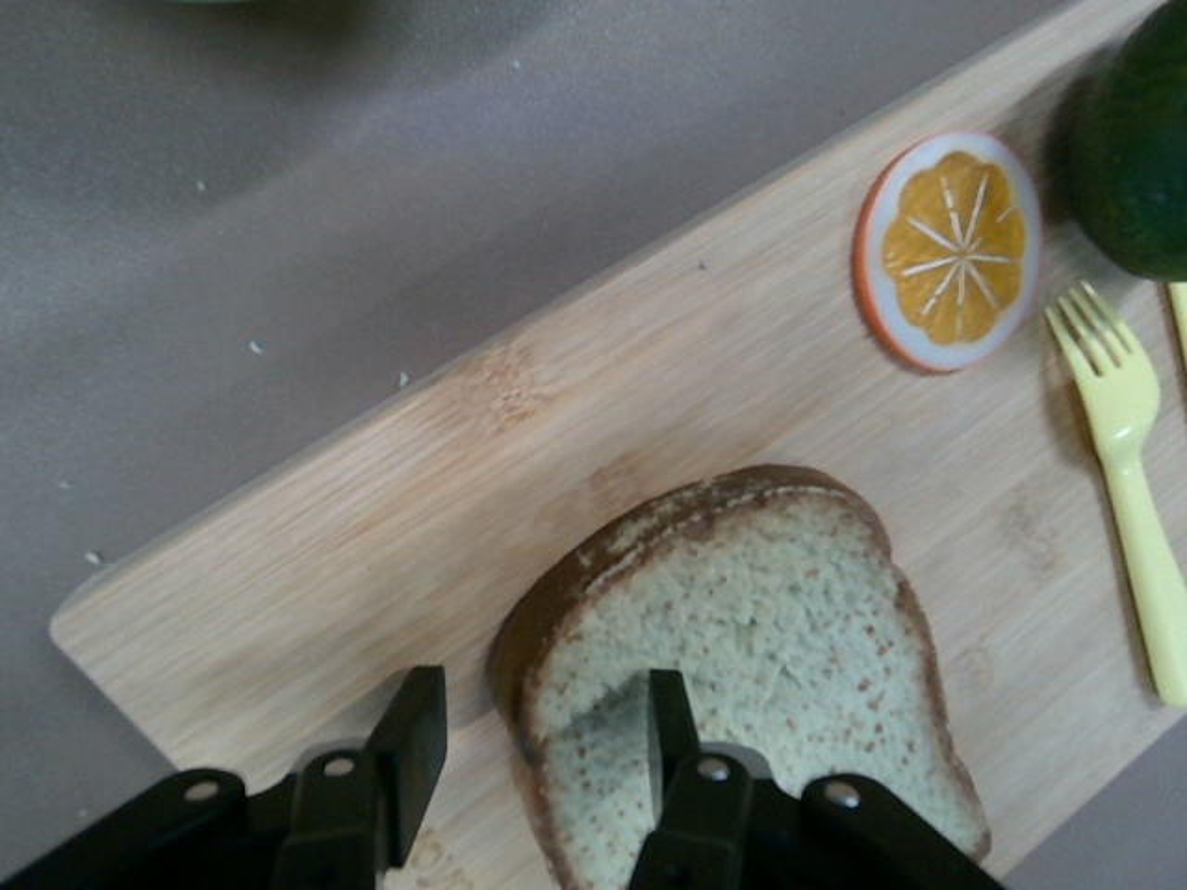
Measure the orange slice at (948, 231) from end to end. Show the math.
Actual size ~ 5.8 cm
Endpoints: (948, 134), (948, 369)
Size in the image = 369 - 134 = 235 px
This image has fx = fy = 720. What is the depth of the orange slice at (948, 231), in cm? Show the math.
Depth = focal length * actual size / size in the image = 720 * 5.8 / 235 = 17.8 cm
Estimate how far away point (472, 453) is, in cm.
15.5
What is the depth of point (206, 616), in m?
0.144
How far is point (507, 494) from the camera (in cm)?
15.9
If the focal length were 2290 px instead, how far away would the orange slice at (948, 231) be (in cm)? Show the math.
Depth = focal length * actual size / size in the image = 2290 * 5.8 / 235 = 56.5 cm
